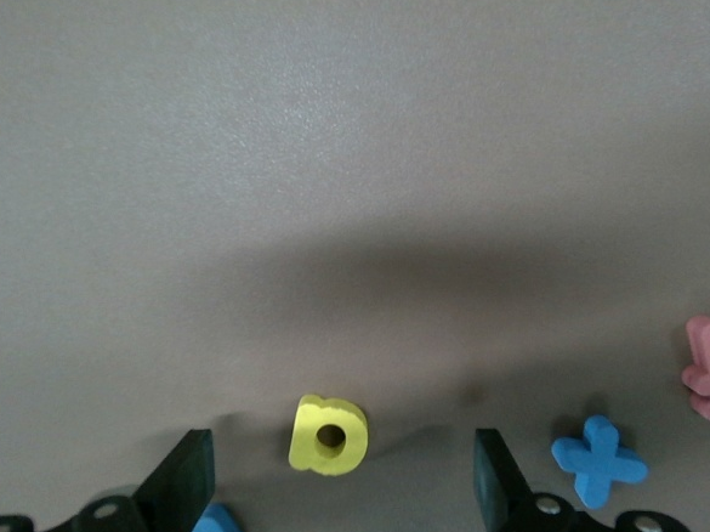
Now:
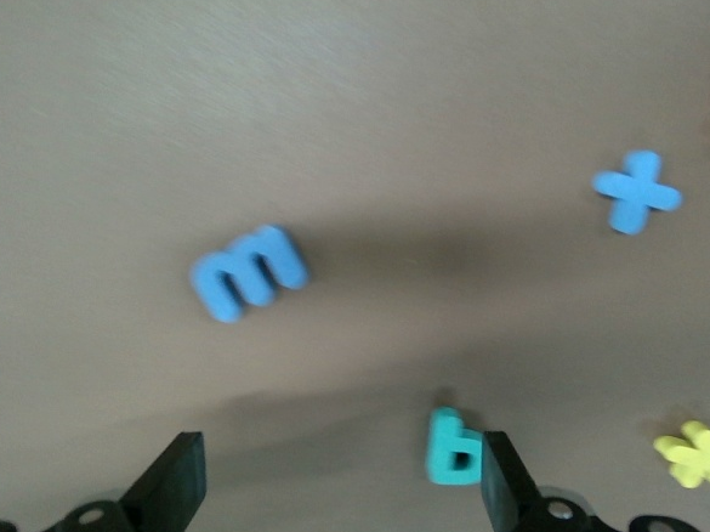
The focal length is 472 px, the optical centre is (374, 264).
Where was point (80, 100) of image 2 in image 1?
[25, 396]
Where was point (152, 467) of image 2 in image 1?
on the gripper
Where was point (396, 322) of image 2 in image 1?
out of view
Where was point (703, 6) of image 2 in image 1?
[654, 271]
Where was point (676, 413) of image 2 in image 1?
out of view
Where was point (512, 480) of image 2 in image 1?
on the gripper
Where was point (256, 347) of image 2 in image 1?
out of view
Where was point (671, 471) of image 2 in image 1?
out of view
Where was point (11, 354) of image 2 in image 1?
out of view
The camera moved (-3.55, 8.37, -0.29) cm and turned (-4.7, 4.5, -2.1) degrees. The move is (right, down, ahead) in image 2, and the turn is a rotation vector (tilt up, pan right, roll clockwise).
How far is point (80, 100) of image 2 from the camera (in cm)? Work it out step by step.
Match in image 1: (25, 396)
Lens distortion: small
Without the rotation = (25, 396) rotated by (4.7, -4.5, 2.1) degrees = (-33, 348)
Shift in y = 348 - 100 = 248 px
Pixels from centre = 348 - 264 = 84 px
Depth = (focal length · move down - pixels from centre · move ahead) / shift = (472 · 8.37 - 84 · (-0.29)) / 248 = (3950.64 - (-24.36)) / 248 = 3975 / 248 = 16.0 cm
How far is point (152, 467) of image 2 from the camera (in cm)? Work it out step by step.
Match in image 1: it moves with the camera, so can't triangulate
Estimated depth ≈ 12.5 cm
